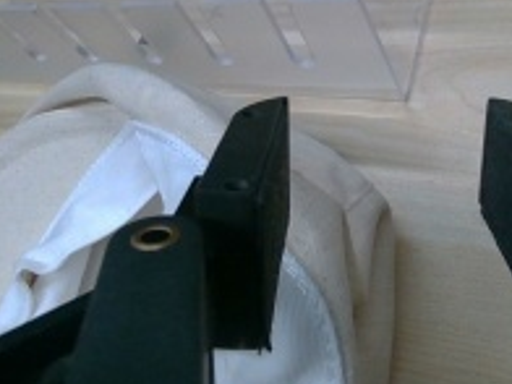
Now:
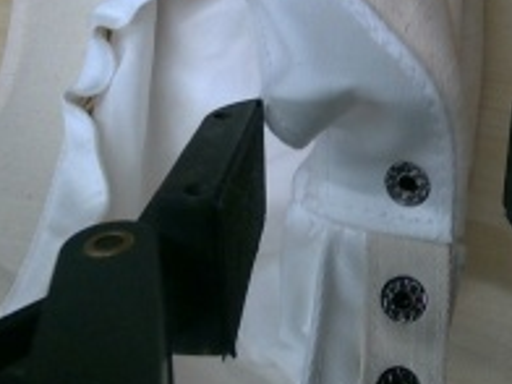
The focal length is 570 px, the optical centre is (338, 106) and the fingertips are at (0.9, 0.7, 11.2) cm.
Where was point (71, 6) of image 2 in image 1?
[1, 252]
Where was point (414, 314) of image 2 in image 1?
out of view
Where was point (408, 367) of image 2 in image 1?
out of view
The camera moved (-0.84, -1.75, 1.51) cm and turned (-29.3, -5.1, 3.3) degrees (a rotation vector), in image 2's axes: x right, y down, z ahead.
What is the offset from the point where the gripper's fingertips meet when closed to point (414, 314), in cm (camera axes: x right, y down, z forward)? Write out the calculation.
In image 1: out of view, so can't triangulate
Depth by eye ≈ 11.8 cm
Right of the camera = (x − centre x) × depth ÷ focal length = (414 − 338) × 11.8 ÷ 570 = 1.6 cm
Down from the camera = (y − centre y) × depth ÷ focal length = (314 − 106) × 11.8 ÷ 570 = 4.3 cm
From the fingertips = (right, down, depth) − fingertips = (1.6, 4.3, 11.8) − (0.9, 0.7, 11.2) = (0.7, 3.6, 0.6) cm
If I closed now, would that point be between the fingertips? no
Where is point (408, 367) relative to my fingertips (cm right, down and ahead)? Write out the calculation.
In image 1: out of view, so can't triangulate
Depth by eye ≈ 11.7 cm
Right of the camera = (x − centre x) × depth ÷ focal length = (408 − 338) × 11.7 ÷ 570 = 1.4 cm
Down from the camera = (y − centre y) × depth ÷ focal length = (367 − 106) × 11.7 ÷ 570 = 5.4 cm
From the fingertips = (right, down, depth) − fingertips = (1.4, 5.4, 11.7) − (0.9, 0.7, 11.2) = (0.5, 4.7, 0.5) cm
If I closed now, would that point be between the fingertips? no
